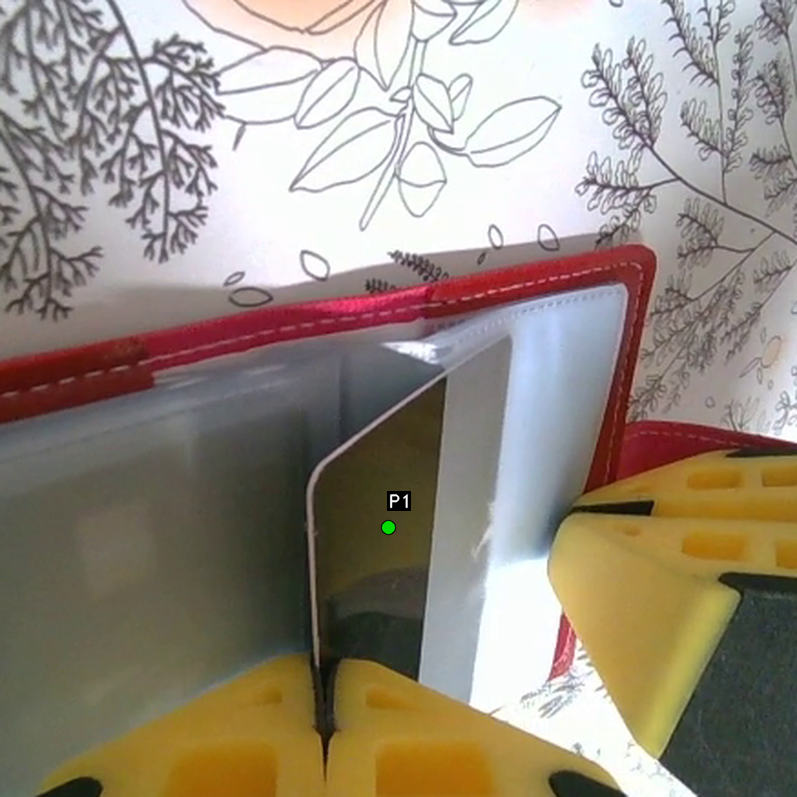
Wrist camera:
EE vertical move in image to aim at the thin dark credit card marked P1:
up
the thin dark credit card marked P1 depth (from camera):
100 millimetres
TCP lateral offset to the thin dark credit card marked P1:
9 millimetres right
